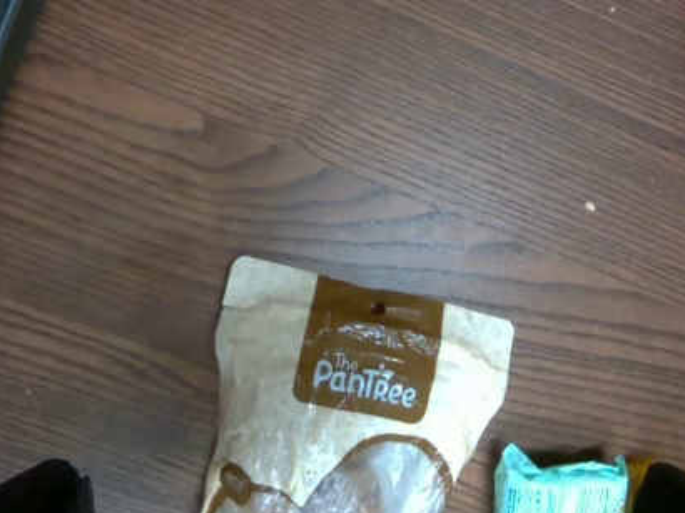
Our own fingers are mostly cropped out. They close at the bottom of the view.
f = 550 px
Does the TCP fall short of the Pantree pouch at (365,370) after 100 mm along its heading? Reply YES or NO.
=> YES
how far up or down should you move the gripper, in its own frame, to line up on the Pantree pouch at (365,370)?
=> 77 mm down
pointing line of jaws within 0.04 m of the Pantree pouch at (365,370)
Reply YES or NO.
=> NO
